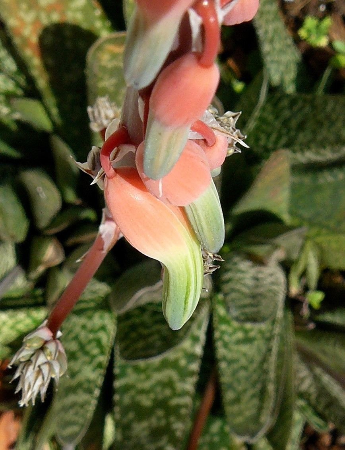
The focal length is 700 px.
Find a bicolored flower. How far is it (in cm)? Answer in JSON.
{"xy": [176, 111], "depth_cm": 10.5}
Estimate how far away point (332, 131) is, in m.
0.23
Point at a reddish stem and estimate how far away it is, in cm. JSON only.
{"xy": [79, 282], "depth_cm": 16.1}
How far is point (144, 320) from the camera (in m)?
0.23
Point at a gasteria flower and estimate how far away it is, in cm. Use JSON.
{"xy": [158, 240], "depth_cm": 12.1}
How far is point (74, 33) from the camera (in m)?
0.23
